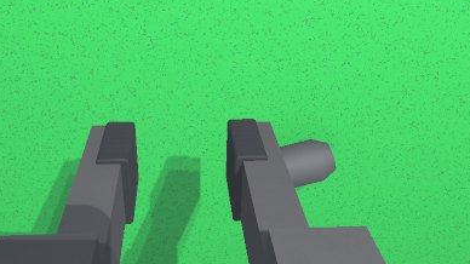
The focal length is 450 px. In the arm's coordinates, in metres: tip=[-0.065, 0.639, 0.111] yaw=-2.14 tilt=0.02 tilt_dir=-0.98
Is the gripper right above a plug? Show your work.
Plug: at (308, 161)
Spot straight below the gripper: (179, 83)
Gap right in the picture ≈ 0.058 m
Gap up in the picture ≈ -0.034 m
Picture right, in the arm's axes = (cos(yaw), sin(yaw)) = (cos(-2.14), sin(-2.14)) = (-0.539, -0.842)
Picture up, in the arm's axes = (-sin(yaw), cos(yaw)) = (0.842, -0.539)
Move = gap right × picture right + gap up × picture up = 0.058 × (-0.539, -0.842) + (-0.034) × (0.842, -0.539) = (-0.060, -0.031) m
Goal = tip + move = (-0.065, 0.639) + (-0.060, -0.031) = (-0.125, 0.608) m
Distance to move = √((-0.060)² + (-0.031)²) = 0.068 m
Lined up (within 0.02 m)? 0.068 ≥ 0.02, so no
